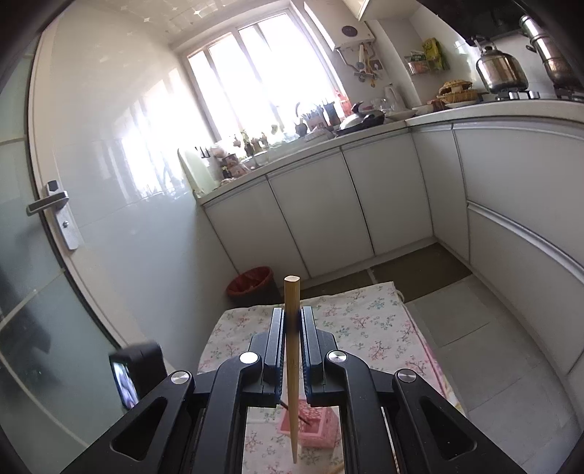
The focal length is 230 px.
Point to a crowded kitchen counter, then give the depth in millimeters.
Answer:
(365, 128), 988 millimeters

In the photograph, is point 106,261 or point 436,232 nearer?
point 106,261

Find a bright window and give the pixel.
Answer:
[263, 73]

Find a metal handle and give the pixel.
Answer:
[55,208]

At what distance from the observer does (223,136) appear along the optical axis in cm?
155.9

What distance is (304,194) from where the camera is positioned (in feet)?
3.628

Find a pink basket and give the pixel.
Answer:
[314,430]

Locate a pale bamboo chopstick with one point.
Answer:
(292, 350)

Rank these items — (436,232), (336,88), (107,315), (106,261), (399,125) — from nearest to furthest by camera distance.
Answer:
(107,315)
(106,261)
(399,125)
(436,232)
(336,88)

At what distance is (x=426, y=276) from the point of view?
1.026m

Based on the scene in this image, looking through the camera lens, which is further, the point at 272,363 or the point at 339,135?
the point at 339,135

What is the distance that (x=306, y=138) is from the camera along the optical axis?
4.588 ft

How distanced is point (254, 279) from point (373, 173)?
2.801 feet

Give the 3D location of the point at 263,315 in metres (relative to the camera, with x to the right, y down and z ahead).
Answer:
(-0.102, 0.200, 0.741)

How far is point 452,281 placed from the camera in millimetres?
905

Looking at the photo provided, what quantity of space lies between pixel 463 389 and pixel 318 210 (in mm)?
1029

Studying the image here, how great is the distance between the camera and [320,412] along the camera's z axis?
317mm

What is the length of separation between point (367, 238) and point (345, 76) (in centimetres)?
121.5

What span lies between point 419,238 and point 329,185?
2.068 feet

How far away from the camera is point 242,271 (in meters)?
1.316

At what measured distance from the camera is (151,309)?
616 mm

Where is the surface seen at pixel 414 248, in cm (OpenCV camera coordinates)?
(73.0, -4.6, 122.1)
